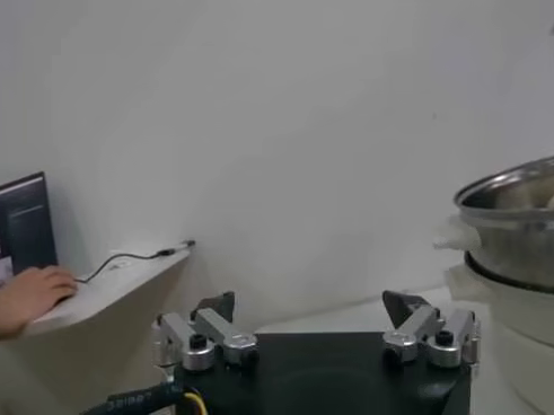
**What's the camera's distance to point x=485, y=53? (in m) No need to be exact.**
0.64

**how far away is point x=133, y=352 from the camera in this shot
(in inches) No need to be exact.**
36

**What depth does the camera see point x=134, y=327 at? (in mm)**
895

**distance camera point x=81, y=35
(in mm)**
833

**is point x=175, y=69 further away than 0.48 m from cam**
Yes

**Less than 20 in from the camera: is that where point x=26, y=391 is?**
No

